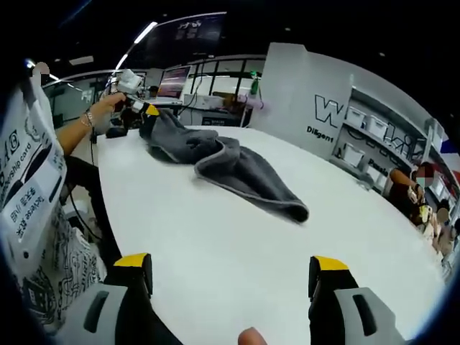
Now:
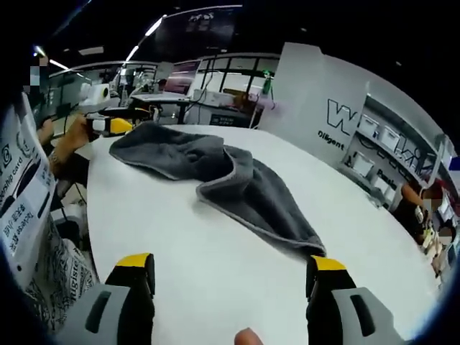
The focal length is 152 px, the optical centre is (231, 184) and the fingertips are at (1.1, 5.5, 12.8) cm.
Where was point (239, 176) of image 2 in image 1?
[227, 154]
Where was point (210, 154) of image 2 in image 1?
[204, 141]
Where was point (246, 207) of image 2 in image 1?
[237, 180]
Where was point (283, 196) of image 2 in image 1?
[268, 172]
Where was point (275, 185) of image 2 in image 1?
[260, 164]
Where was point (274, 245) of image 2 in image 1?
[261, 207]
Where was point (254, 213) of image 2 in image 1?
[244, 185]
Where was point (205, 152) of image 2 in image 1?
[200, 140]
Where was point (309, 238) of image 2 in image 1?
[292, 200]
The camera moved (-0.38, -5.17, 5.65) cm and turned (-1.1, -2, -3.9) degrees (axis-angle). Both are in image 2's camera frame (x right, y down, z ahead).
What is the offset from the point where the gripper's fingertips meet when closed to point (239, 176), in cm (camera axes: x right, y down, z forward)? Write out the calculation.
Match in image 1: (227, 154)
Lens distortion: small
With the camera's turn undone = (227, 154) rotated by (1.1, 2, 3.9) degrees = (234, 151)
Parallax in y = 151 - 176 = -25 px
Pixels from centre = 151 - 184 = -33 px
Depth = (focal length * move down - pixels from centre * move ahead) / parallax = (152 * (-5.17) - (-33) * 5.65) / (-25) = (-785.84 - (-186.45)) / (-25) = -599.39 / (-25) = 24.0 cm
Right of the camera = (x - centre x) * depth / focal length = (239 - 231) * 24.0 / 152 = 1.3 cm
Down from the camera = (y - centre y) * depth / focal length = (176 - 184) * 24.0 / 152 = -1.3 cm
Offset = (right, down, depth) - fingertips = (1.3, -1.3, 24.0) - (1.1, 5.5, 12.8) = (0.2, -6.8, 11.2) cm
Between the fingers? no
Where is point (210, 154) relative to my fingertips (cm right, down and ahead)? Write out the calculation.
Match in image 1: (204, 141)
Lens distortion: too large to triangulate
Estimated depth: about 29.5 cm
Right of the camera: about -4.1 cm
Down from the camera: about -6.0 cm
Offset = (right, down, depth) - fingertips = (-4.1, -6.0, 29.5) - (1.1, 5.5, 12.8) = (-5.2, -11.5, 16.7) cm
Between the fingers? no
